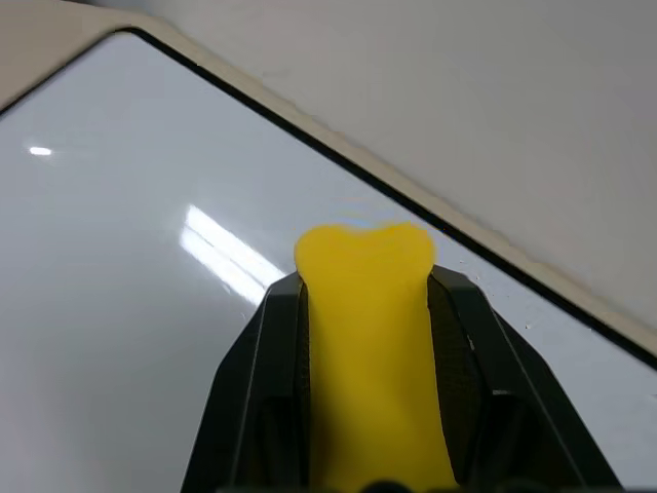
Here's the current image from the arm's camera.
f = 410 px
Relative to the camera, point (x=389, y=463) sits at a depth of 7.7 centimeters.
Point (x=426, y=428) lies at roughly 8.1 centimeters from the camera.
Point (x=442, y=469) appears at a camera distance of 7.7 centimeters.
